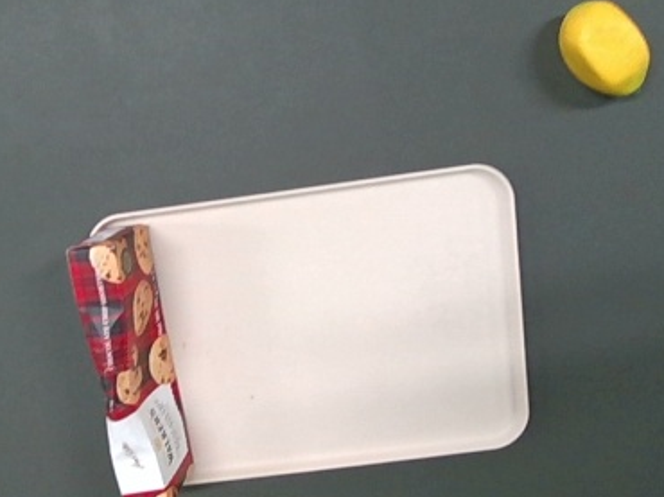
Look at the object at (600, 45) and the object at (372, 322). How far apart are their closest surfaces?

9.3 centimeters

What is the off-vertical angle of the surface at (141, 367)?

13 deg

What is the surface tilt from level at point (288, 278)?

1 deg

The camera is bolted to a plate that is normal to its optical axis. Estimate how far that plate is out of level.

10 deg

